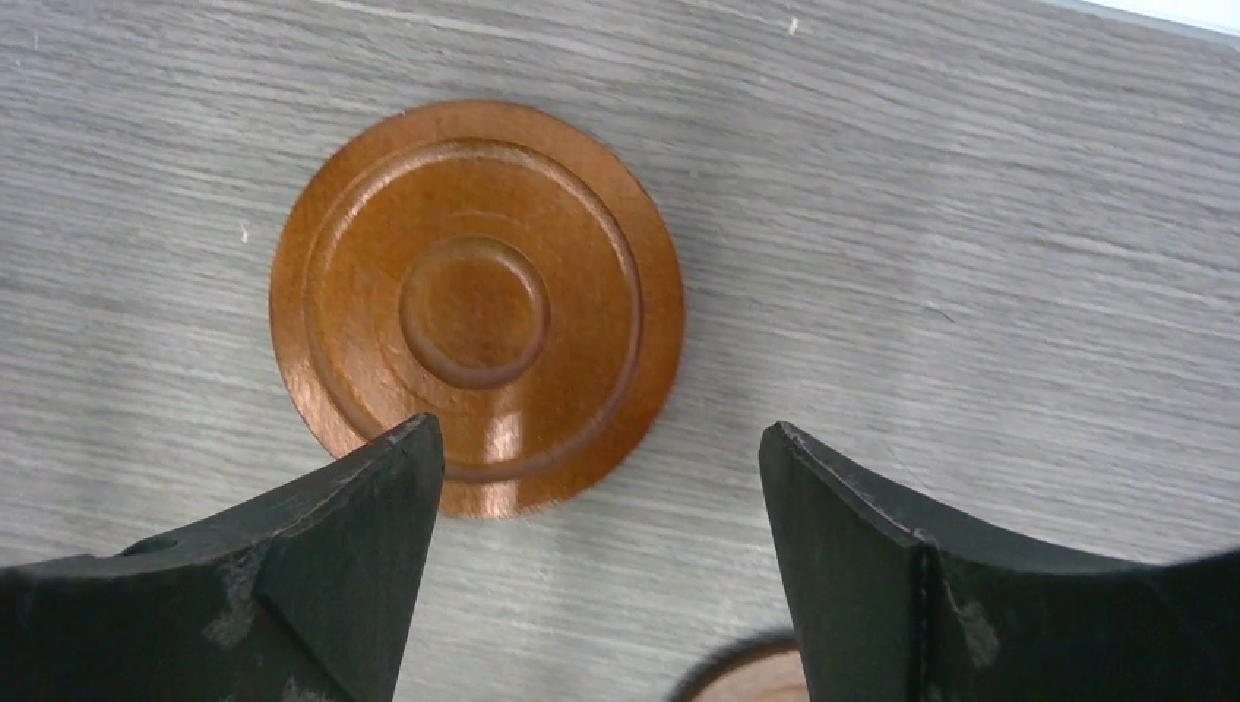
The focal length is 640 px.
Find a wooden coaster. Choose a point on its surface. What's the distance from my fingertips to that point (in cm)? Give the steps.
Where the fingertips would meet: pixel (599, 435), depth: about 14.9 cm
Wooden coaster: pixel (480, 293), depth: about 17.1 cm
Ahead = object depth - fingertip depth = 17.1 - 14.9 = 2.2 cm
Right of the fingertips: about -3.3 cm
Down from the fingertips: about -3.6 cm
Straight-line distance = sqrt(ahead^2 + right^2 + down^2) = sqrt(2.2^2 + (-3.3)^2 + (-3.6)^2) = 5.4 cm
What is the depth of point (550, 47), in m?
0.170
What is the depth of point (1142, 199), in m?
0.173
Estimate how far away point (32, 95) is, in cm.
17.2
